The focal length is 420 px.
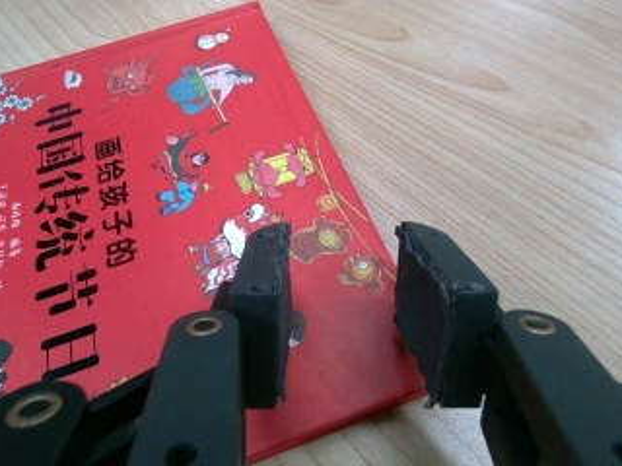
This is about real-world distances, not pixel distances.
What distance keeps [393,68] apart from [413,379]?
0.418ft

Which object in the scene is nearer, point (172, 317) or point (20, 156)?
point (172, 317)

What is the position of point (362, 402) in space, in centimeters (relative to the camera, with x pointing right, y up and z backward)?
(1.2, -4.1, -10.1)

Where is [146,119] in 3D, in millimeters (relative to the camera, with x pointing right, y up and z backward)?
(-61, 42, -155)

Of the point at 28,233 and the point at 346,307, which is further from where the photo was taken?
the point at 28,233

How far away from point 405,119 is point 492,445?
0.120m

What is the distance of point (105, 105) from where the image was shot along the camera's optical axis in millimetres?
161

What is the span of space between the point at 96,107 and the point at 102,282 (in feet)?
0.253

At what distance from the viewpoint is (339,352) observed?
0.107 meters

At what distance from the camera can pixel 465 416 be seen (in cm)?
10.7

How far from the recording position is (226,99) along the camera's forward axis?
0.516ft

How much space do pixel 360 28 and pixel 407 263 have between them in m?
0.144

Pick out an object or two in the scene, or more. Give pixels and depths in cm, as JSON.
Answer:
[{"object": "red cover", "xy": [76, 222], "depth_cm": 13.4}]

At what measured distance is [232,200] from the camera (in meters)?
0.133

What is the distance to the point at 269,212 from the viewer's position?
0.427 feet

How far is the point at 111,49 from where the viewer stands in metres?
0.180

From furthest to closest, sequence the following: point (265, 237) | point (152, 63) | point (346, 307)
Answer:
point (152, 63)
point (346, 307)
point (265, 237)

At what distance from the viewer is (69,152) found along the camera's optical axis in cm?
15.0
